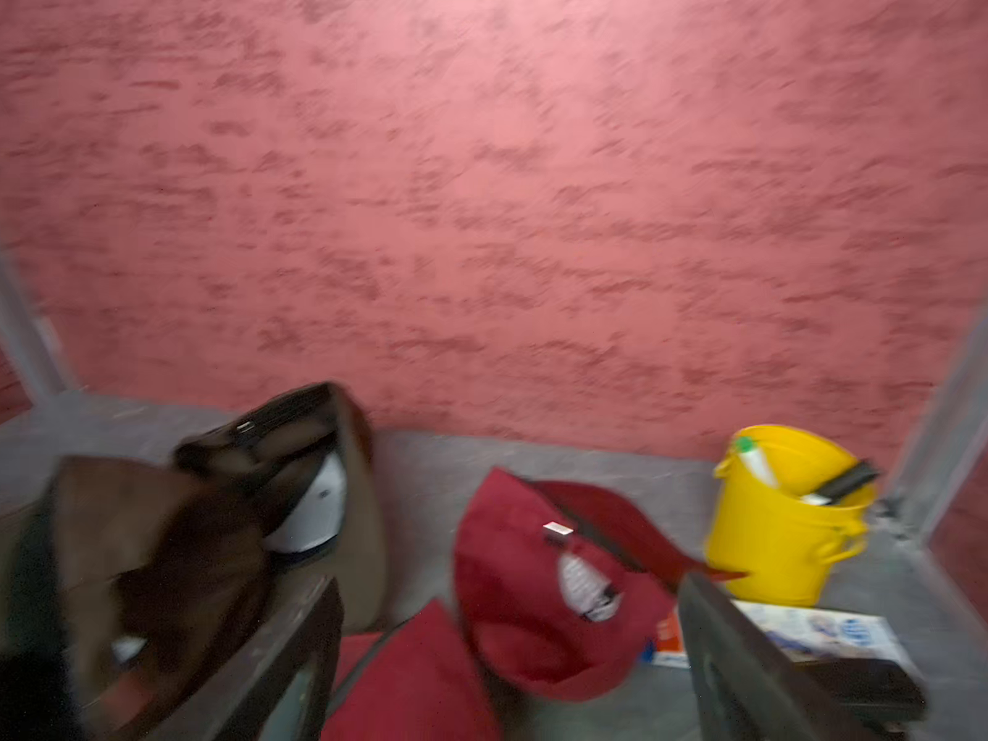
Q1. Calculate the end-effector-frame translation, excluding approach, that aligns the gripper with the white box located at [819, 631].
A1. 24.2cm to the right and 23.1cm down, then it's aligned.

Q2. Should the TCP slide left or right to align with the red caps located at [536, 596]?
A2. I'd say right.

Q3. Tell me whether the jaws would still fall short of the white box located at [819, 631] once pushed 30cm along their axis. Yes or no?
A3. no

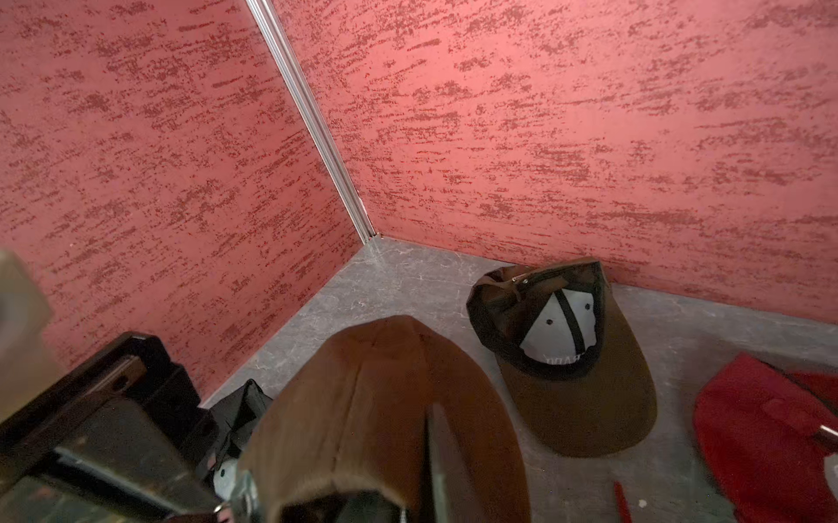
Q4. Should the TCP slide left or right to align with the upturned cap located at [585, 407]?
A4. I'd say right.

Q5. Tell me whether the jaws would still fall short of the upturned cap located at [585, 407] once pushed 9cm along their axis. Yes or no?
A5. yes

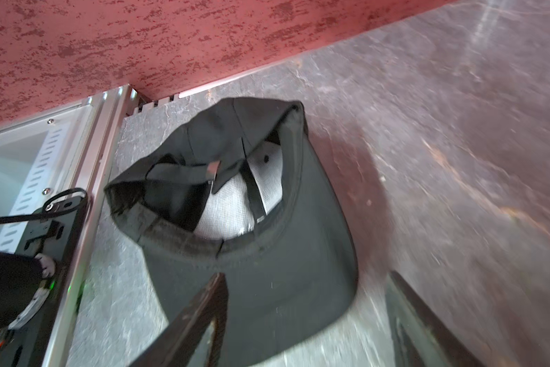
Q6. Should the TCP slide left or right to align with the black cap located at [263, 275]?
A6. I'd say left.

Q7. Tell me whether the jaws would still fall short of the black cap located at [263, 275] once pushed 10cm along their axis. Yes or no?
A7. no

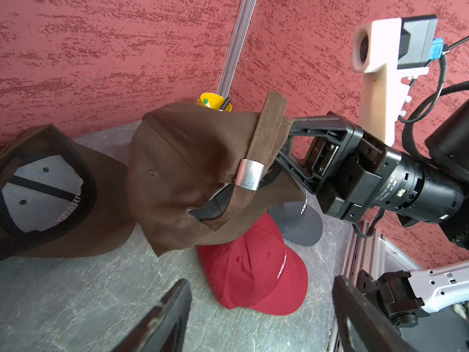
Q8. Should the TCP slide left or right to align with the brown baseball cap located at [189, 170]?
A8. I'd say left.

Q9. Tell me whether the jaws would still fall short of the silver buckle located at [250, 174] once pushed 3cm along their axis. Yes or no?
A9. yes

